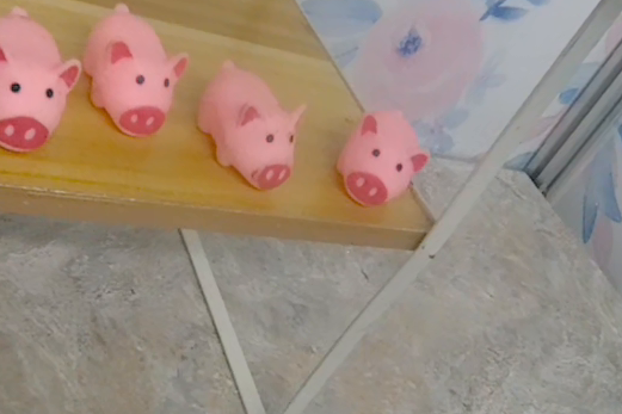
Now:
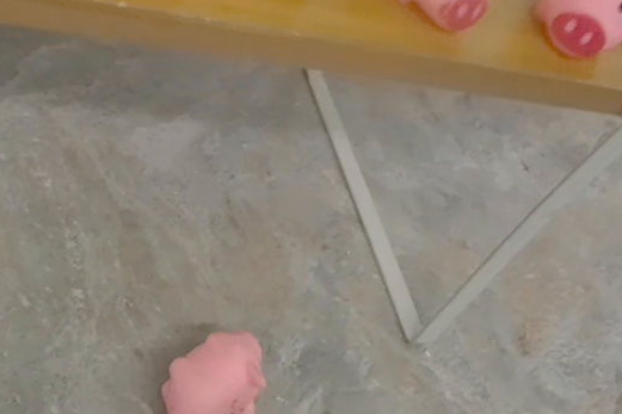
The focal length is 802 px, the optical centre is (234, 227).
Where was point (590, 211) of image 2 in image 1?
[421, 314]
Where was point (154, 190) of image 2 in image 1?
[24, 312]
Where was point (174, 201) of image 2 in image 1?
[43, 322]
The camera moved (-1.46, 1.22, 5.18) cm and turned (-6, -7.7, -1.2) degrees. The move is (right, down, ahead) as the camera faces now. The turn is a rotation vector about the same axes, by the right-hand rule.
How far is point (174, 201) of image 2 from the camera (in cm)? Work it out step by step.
In image 1: (43, 322)
Lens distortion: small, but non-square pixels can throw off triangulation
Depth ≈ 39.6 cm
